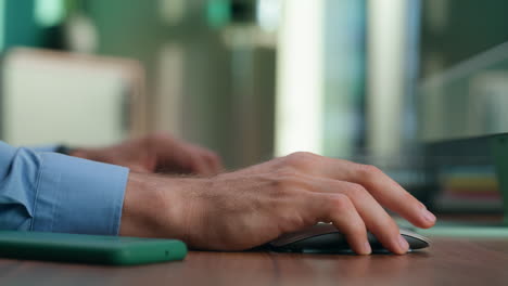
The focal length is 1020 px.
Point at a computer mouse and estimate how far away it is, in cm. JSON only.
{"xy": [335, 241], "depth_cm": 69.2}
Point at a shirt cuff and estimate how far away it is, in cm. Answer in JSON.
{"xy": [78, 196], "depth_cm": 72.0}
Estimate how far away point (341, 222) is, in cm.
68.2
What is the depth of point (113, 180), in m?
0.720
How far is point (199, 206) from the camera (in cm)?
70.1
